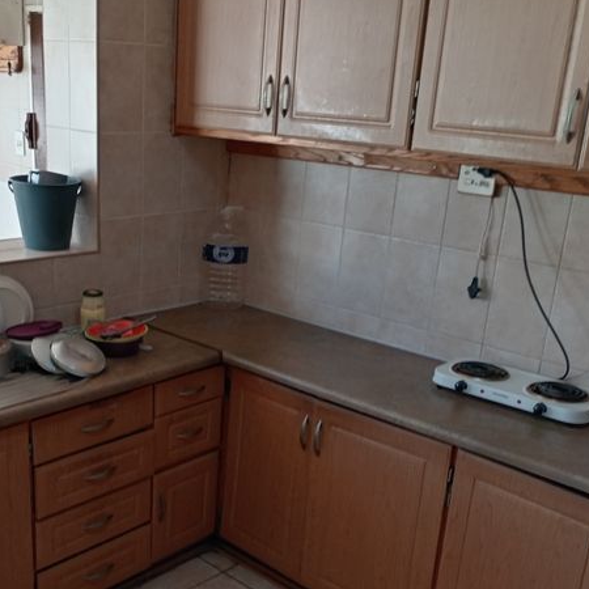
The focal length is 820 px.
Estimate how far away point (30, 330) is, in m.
2.711
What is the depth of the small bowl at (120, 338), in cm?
280.3
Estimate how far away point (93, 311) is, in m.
2.995
